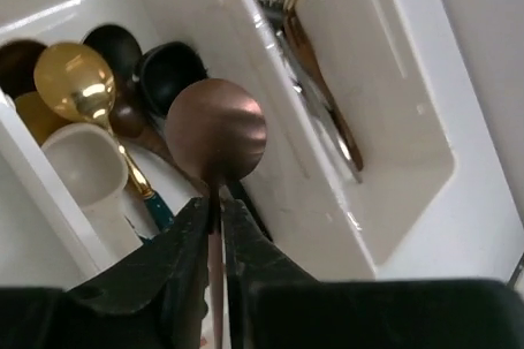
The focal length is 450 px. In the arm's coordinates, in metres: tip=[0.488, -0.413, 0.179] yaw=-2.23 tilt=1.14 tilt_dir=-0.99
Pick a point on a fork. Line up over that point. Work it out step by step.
Fork: at (301, 43)
Where the gripper would land: (89, 214)
Error right in the picture ≈ 0.181 m
Error up in the picture ≈ 0.148 m
Picture right, in the arm's axes = (cos(yaw), sin(yaw)) = (cos(-2.23), sin(-2.23)) = (-0.612, -0.790)
Picture up, in the arm's axes = (-sin(yaw), cos(yaw)) = (0.790, -0.612)
Move = error right × picture right + error up × picture up = 0.181 × (-0.612, -0.790) + 0.148 × (0.790, -0.612) = (0.006, -0.234) m
New position = tip + move = (0.488, -0.413) + (0.006, -0.234) = (0.494, -0.647) m
Length of the move = √(0.006² + (-0.234)²) = 0.234 m
Lined up before moving (within 0.02 m)? 0.234 ≥ 0.02, so no
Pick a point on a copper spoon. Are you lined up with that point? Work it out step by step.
Copper spoon: at (217, 123)
Where the gripper would land: (89, 214)
Error right in the picture ≈ -0.016 m (as if seen from straight overhead; perspective puts the point's pixel right of the landing spot)
Error up in the picture ≈ 0.021 m
Picture right, in the arm's axes = (cos(yaw), sin(yaw)) = (cos(-2.23), sin(-2.23)) = (-0.612, -0.790)
Picture up, in the arm's axes = (-sin(yaw), cos(yaw)) = (0.790, -0.612)
Move = error right × picture right + error up × picture up = -0.016 × (-0.612, -0.790) + 0.021 × (0.790, -0.612) = (0.026, 0.000) m
New position = tip + move = (0.488, -0.413) + (0.026, 0.000) = (0.514, -0.413) m
Length of the move = √(0.026² + 0.000²) = 0.026 m
Lined up (within 0.02 m)? 0.026 ≥ 0.02, so no
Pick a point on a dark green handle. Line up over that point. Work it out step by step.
Dark green handle: at (160, 212)
Where the gripper would land: (89, 214)
Error right in the picture ≈ 0.048 m
Error up in the picture ≈ 0.002 m
Picture right, in the arm's axes = (cos(yaw), sin(yaw)) = (cos(-2.23), sin(-2.23)) = (-0.612, -0.790)
Picture up, in the arm's axes = (-sin(yaw), cos(yaw)) = (0.790, -0.612)
Move = error right × picture right + error up × picture up = 0.048 × (-0.612, -0.790) + 0.002 × (0.790, -0.612) = (-0.028, -0.039) m
New position = tip + move = (0.488, -0.413) + (-0.028, -0.039) = (0.460, -0.452) m
Length of the move = √((-0.028)² + (-0.039)²) = 0.048 m
Lined up before moving (within 0.02 m)? 0.048 ≥ 0.02, so no
